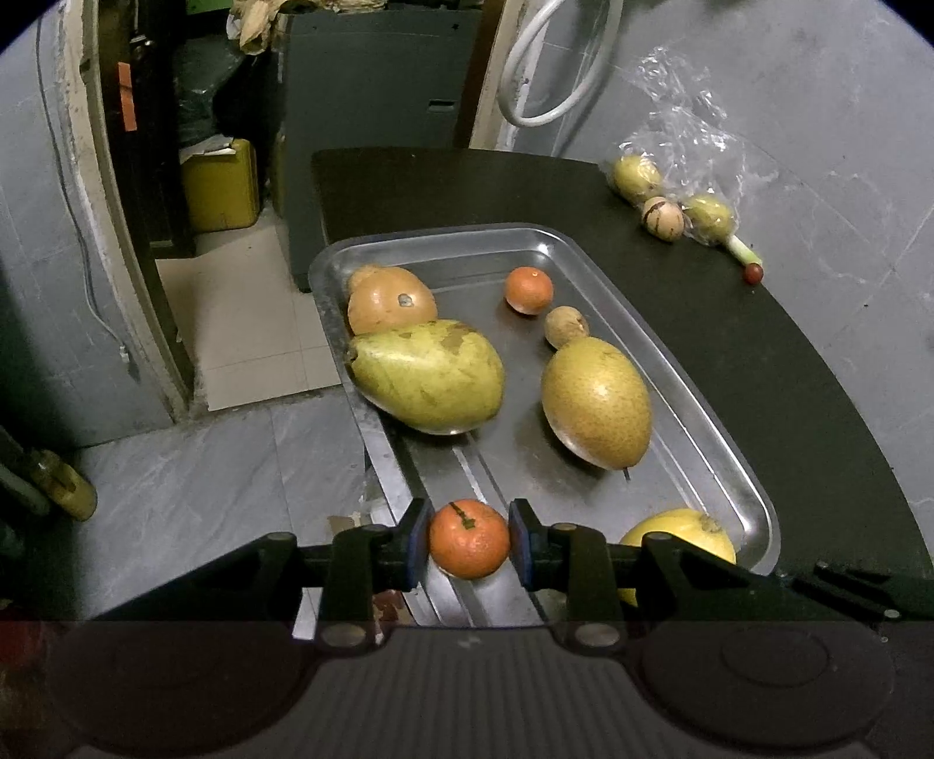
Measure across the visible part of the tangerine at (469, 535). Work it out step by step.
Actual size ≈ 2.7 cm
Endpoints: (469, 498), (469, 580)
Size in pixels = 580 - 498 = 82 px
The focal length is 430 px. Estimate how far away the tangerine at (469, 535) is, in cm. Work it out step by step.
Distance = focal length × actual size / size in pixels = 430 × 2.7 / 82 = 14.2 cm
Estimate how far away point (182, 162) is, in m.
1.063
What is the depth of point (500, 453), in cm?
21.8
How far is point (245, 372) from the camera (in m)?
1.076
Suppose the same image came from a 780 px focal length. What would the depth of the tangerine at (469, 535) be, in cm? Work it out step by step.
Distance = focal length × actual size / size in pixels = 780 × 2.7 / 82 = 25.7 cm
